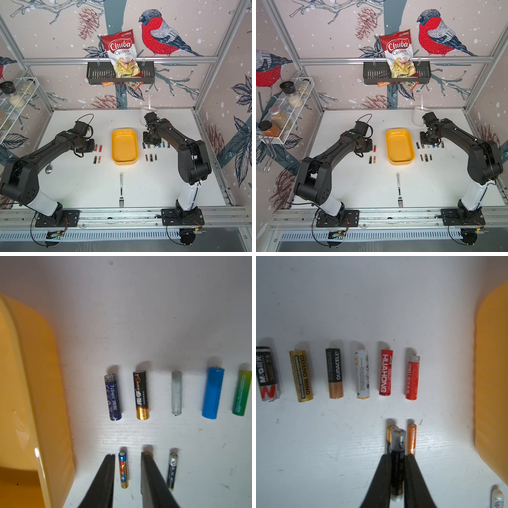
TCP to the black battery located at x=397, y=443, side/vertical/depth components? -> To get to the black battery located at x=397, y=443: 1mm to the left, 17mm up and 2mm back.
